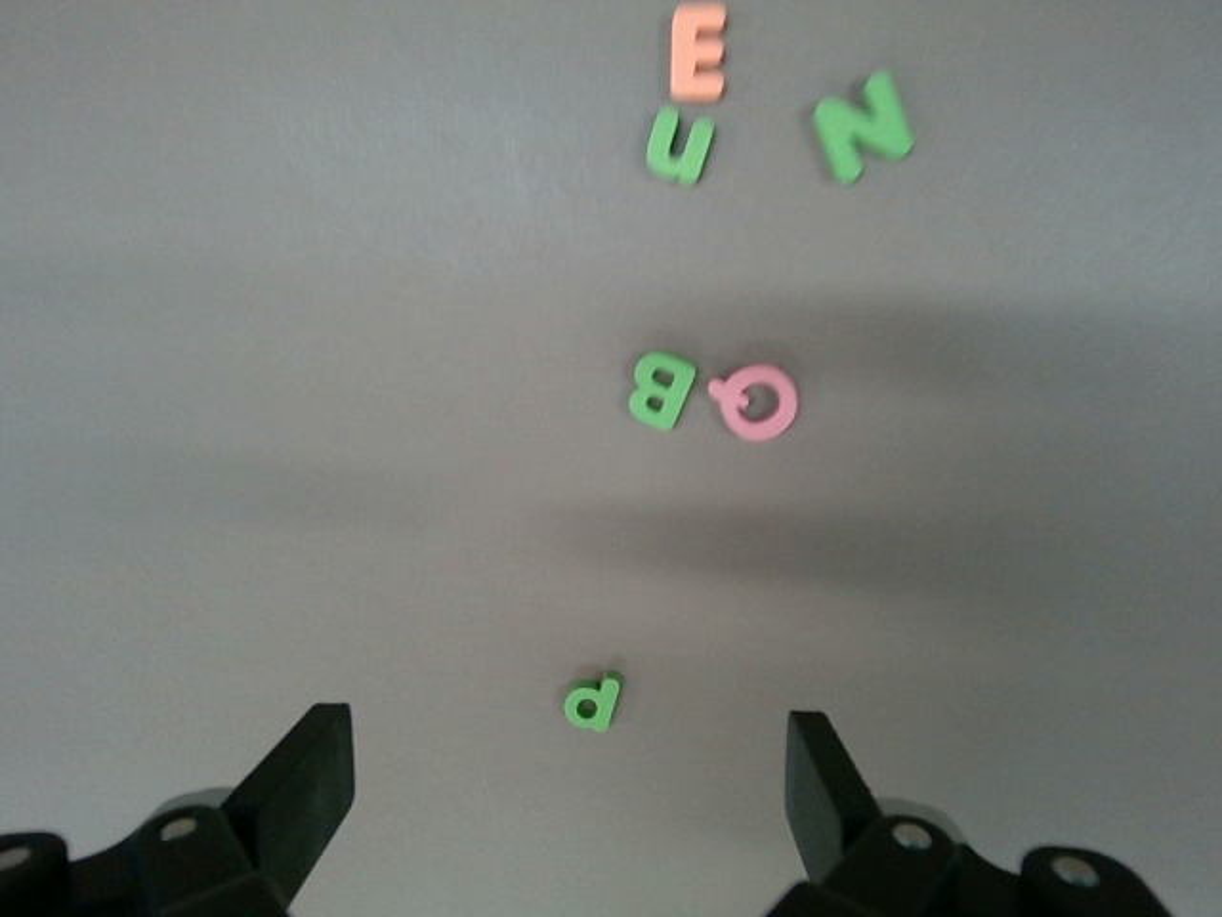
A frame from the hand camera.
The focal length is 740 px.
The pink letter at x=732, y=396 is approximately 3.3 cm in width.
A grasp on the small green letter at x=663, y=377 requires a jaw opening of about 2.3 cm.
